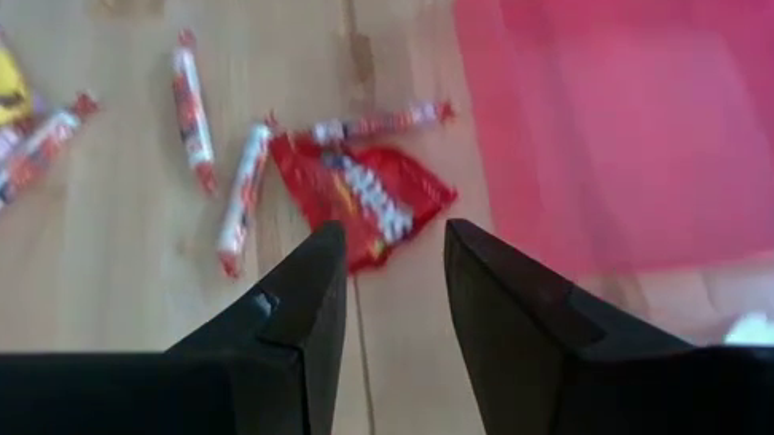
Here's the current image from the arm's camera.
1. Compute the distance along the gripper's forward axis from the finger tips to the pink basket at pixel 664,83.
20.0 cm
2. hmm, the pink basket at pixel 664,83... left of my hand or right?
right
